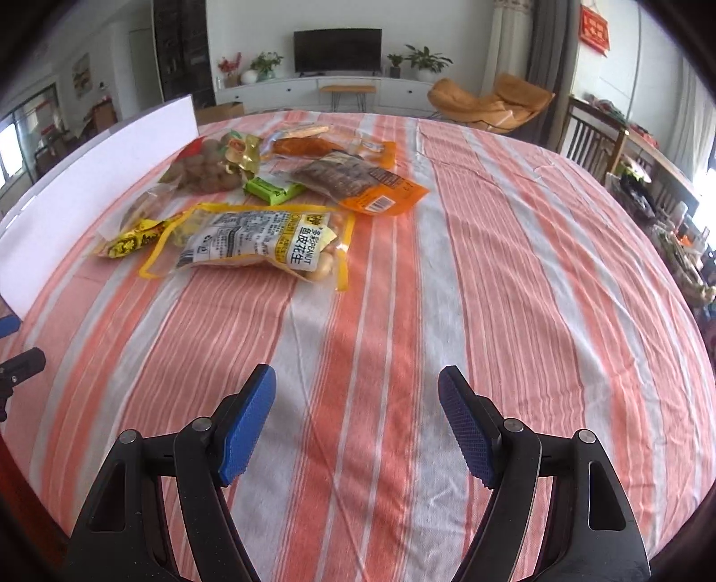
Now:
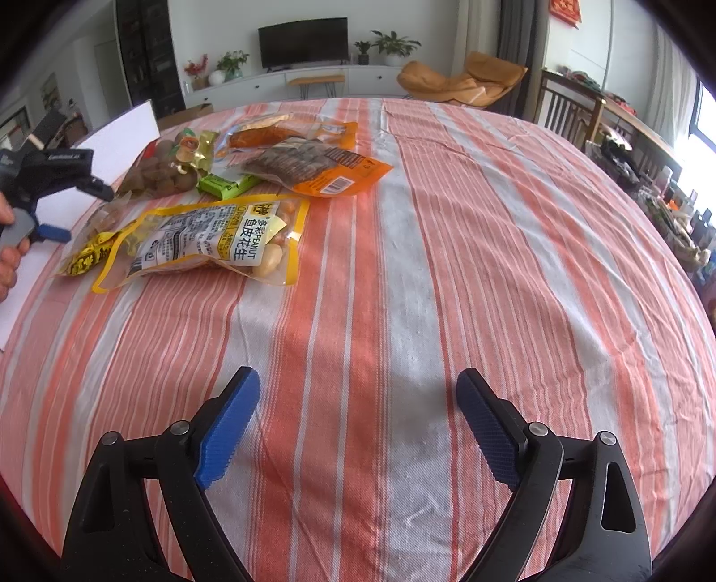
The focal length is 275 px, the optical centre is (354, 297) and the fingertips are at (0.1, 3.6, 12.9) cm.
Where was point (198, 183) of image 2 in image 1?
[245, 184]
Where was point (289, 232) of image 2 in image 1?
[338, 243]
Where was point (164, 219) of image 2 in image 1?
[214, 215]
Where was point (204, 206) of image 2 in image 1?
[256, 209]
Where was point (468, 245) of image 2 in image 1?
[493, 270]
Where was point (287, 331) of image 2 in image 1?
[337, 331]
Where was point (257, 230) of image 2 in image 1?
[311, 238]
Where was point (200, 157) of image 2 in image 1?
[247, 160]
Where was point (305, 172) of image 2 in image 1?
[352, 188]
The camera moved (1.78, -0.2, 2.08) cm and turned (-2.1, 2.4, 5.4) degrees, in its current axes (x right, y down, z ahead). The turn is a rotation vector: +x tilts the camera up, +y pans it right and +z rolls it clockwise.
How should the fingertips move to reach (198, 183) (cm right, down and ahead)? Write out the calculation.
Match in image 1: (245, 184)
Lens distortion: too large to triangulate
Depth: about 21.4 cm
Right of the camera: about -14.8 cm
Down from the camera: about -10.8 cm
From the fingertips = (right, down, depth) - fingertips = (-14.8, -10.8, 21.4) - (0.1, 3.6, 12.9) = (-14.9, -14.4, 8.5) cm
Is that point where the fingertips would close? no
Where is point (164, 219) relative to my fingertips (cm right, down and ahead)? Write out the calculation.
Match in image 1: (214, 215)
Lens distortion: too large to triangulate
Depth: about 16.6 cm
Right of the camera: about -14.4 cm
Down from the camera: about -5.9 cm
From the fingertips = (right, down, depth) - fingertips = (-14.4, -5.9, 16.6) - (0.1, 3.6, 12.9) = (-14.5, -9.5, 3.7) cm
Is that point where the fingertips would close? no
